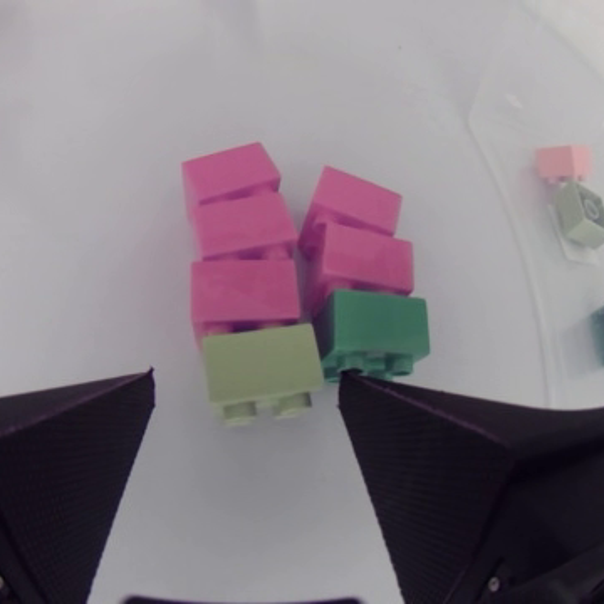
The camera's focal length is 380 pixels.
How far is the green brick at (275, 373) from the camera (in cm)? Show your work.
Real size ≈ 3.1 cm
Edge pixels: (208, 382), (321, 368)
Size in the image = √((321 − 208)² + (382 − 368)²) = 114 px
Depth = focal length × real size ÷ size in the image = 380 × 3.1 ÷ 114 = 10.3 cm
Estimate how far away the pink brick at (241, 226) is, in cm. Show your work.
Real size ≈ 3.1 cm
Edge pixels: (195, 229), (293, 224)
Size in the image = √((293 − 195)² + (229 − 224)²) = 98 px
Depth = focal length × real size ÷ size in the image = 380 × 3.1 ÷ 98 = 12.0 cm
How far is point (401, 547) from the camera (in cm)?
6.5
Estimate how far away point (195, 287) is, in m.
0.111
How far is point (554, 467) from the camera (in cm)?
3.6
